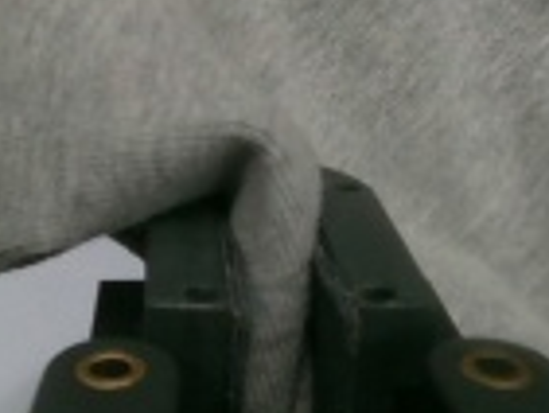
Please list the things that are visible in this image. Grey fabric, black gripper jaws, pale surface
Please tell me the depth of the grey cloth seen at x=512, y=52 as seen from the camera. 138 millimeters.
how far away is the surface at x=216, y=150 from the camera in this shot 84 millimeters.
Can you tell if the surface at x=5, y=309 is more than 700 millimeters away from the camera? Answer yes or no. No.
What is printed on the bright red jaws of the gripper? The jaws are black, with no visible print.
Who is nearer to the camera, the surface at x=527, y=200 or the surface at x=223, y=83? The surface at x=223, y=83.
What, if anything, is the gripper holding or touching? A fold of grey fabric
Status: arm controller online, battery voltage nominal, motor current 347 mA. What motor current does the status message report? The reported motor current is 347 mA.
